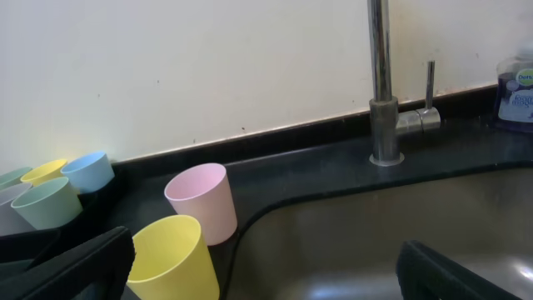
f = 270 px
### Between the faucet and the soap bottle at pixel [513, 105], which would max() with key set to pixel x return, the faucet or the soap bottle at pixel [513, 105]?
The soap bottle.

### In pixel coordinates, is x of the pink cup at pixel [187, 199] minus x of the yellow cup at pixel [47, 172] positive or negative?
Positive.

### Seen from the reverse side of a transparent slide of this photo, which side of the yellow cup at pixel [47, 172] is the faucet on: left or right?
Left.

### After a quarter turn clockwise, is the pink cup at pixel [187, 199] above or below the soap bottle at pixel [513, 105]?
Above.

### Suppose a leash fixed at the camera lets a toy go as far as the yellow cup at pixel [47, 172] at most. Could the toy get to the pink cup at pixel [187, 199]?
Yes.

